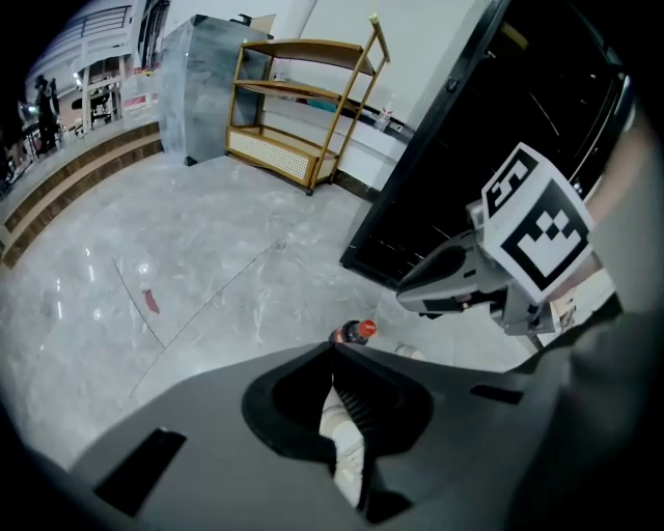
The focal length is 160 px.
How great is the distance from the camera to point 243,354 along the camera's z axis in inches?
12.00

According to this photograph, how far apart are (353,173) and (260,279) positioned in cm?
81.6

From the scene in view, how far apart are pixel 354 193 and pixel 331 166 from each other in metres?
0.22

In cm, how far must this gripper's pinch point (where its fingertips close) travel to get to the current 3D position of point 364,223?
34.7

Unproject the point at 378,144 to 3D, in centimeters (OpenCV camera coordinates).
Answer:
(25.7, -65.7, 71.4)

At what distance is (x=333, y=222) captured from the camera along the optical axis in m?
0.70

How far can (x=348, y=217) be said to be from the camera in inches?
30.33

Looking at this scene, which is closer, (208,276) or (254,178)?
(208,276)

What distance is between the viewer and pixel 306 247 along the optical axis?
1.831 feet

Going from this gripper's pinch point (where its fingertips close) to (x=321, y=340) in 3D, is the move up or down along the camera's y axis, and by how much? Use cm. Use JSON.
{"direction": "down", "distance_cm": 14.4}

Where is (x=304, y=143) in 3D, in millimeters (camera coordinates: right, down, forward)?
(-169, -777, 850)

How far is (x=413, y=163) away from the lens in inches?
10.54

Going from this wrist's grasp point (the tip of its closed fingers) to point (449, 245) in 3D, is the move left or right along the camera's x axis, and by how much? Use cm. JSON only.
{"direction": "right", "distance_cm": 14.0}

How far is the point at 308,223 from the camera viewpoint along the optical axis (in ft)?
2.10

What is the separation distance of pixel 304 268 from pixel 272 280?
0.11 meters

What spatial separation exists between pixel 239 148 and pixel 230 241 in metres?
0.71

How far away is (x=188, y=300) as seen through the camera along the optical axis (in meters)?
0.32

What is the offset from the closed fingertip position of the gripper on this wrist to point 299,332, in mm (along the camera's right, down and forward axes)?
(-89, 119, 270)

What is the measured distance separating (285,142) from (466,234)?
118.5cm

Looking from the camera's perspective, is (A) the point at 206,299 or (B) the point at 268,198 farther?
(B) the point at 268,198

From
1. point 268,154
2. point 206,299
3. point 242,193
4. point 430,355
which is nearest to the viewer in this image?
point 206,299

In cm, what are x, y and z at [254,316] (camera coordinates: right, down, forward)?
(-19.2, 13.1, 36.4)

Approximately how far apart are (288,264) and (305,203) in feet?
1.24

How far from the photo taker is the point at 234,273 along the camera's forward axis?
410mm

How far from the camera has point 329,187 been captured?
91.5 centimetres

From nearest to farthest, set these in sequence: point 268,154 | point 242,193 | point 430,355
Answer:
point 430,355
point 242,193
point 268,154
